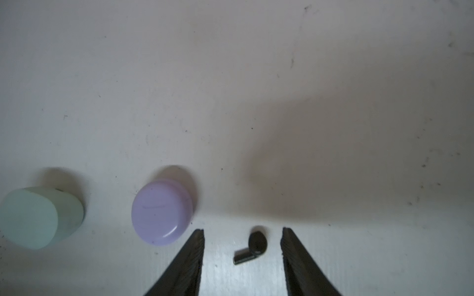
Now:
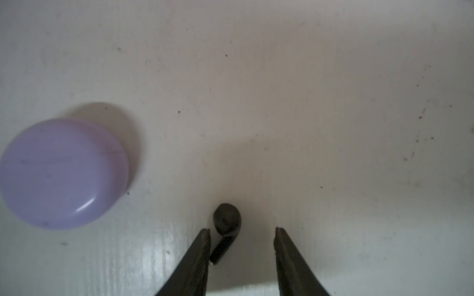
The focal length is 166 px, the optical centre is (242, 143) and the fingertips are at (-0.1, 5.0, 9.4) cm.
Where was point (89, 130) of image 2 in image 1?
[173, 186]
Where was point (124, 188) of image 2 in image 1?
[190, 221]
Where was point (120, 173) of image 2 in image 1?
[189, 211]
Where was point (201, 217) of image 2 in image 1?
[237, 242]
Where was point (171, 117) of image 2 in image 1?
[217, 172]
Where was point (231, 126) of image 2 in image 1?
[256, 177]
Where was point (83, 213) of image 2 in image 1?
[170, 236]
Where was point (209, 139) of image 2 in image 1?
[241, 187]
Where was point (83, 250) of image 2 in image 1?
[166, 258]
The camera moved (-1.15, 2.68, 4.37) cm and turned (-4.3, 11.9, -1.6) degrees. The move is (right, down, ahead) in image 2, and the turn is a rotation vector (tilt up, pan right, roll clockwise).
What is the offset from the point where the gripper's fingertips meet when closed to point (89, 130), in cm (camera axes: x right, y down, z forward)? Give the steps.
Match in image 1: (173, 186)
Lens distortion: small, but non-square pixels can throw off triangulation
Estimated depth ≈ 7.6 cm
Right of the camera = (x - centre x) × depth / focal length = (89 - 242) × 7.6 / 166 = -7.0 cm
Down from the camera = (y - centre y) × depth / focal length = (130 - 143) × 7.6 / 166 = -0.6 cm
Offset = (right, down, depth) - fingertips = (-7.0, -0.6, 7.6) - (-0.1, 5.0, 9.4) = (-6.9, -5.6, -1.8) cm
Between the fingers? no
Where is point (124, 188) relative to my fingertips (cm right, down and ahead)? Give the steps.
Match in image 1: (190, 221)
Lens distortion: small
With the camera's turn undone = (190, 221) rotated by (4.3, -11.9, 1.6) degrees = (149, 211)
Shift in x = 149 - 124 = 25 px
Pixels from centre = 149 - 242 = -93 px
Depth = (focal length × move right - pixels from centre × move ahead) / shift = (166 × (-1.15) - (-93) × 4.37) / 25 = (-190.9 - (-406.41)) / 25 = 215.51 / 25 = 8.6 cm
Right of the camera ≈ -6.2 cm
Down from the camera ≈ 2.2 cm
Offset = (right, down, depth) - fingertips = (-6.2, 2.2, 8.6) - (-0.1, 5.0, 9.4) = (-6.1, -2.8, -0.8) cm
Between the fingers? no
